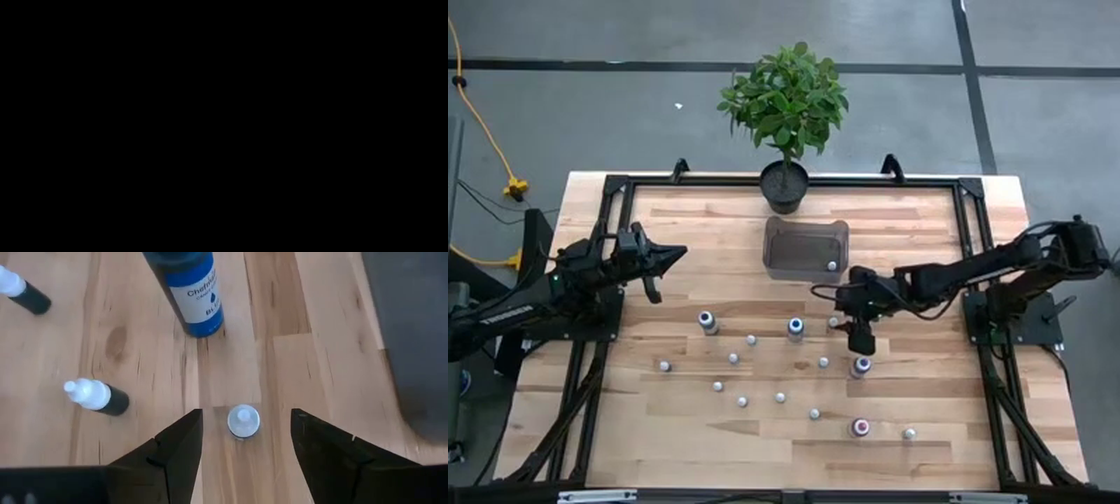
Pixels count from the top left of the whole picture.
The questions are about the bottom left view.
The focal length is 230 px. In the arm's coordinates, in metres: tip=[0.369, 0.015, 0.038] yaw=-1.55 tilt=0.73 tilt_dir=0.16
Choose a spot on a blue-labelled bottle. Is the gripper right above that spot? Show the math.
Blue-labelled bottle: at (190, 290)
Spot straight below the gripper: (250, 421)
Offset right in the picture ~ -0.031 m
Offset up in the picture ~ 0.069 m
Picture right, in the arm's axes = (cos(yaw), sin(yaw)) = (cos(-1.55), sin(-1.55)) = (0.021, -1.000)
Picture up, in the arm's axes = (-sin(yaw), cos(yaw)) = (1.000, 0.021)
Move = offset right * picture right + offset up * picture up = -0.031 * (0.021, -1.000) + 0.069 * (1.000, 0.021) = (0.068, 0.032) m
Goal = tip + move = (0.369, 0.015) + (0.068, 0.032) = (0.437, 0.047) m
Length of the move = sqrt(0.068**2 + 0.032**2) = 0.075 m
Lined up (within 0.02 m)? 0.075 >= 0.02, so no
